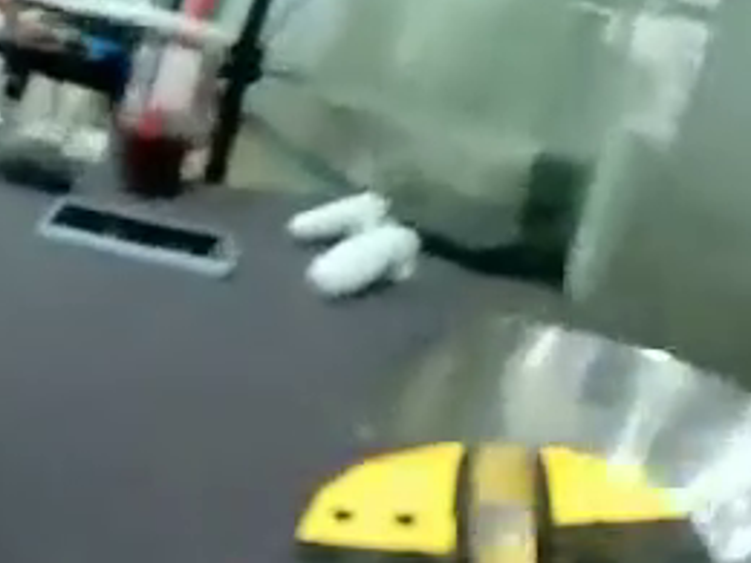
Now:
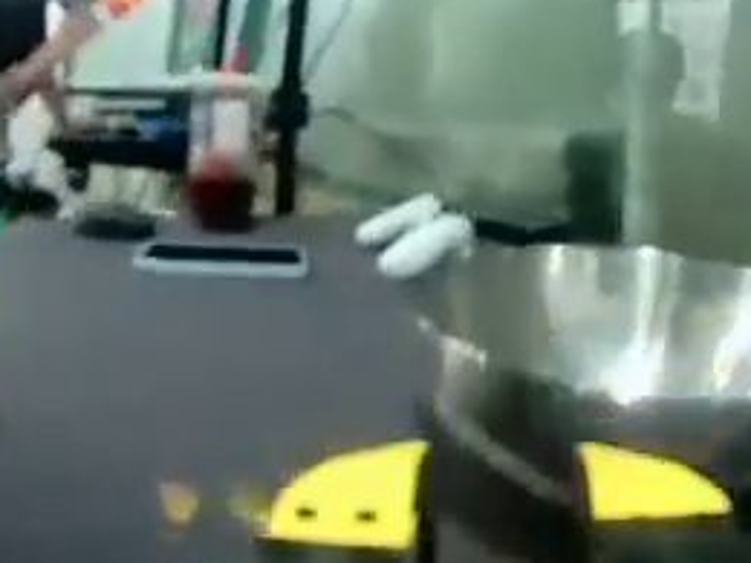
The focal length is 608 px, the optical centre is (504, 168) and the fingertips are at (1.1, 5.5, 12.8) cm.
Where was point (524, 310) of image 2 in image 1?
[497, 405]
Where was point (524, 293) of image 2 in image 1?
[500, 386]
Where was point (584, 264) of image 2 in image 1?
[573, 361]
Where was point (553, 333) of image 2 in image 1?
[513, 428]
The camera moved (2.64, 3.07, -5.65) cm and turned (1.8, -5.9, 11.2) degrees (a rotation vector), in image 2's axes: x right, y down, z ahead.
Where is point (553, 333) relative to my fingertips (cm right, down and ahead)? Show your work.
Match in image 1: (513, 428)
Lens distortion: too large to triangulate
Estimated depth ≈ 31.6 cm
Right of the camera ≈ 2.6 cm
Down from the camera ≈ 8.9 cm
From the fingertips = (right, down, depth) - fingertips = (2.6, 8.9, 31.6) - (1.1, 5.5, 12.8) = (1.5, 3.4, 18.8) cm
Between the fingers? no
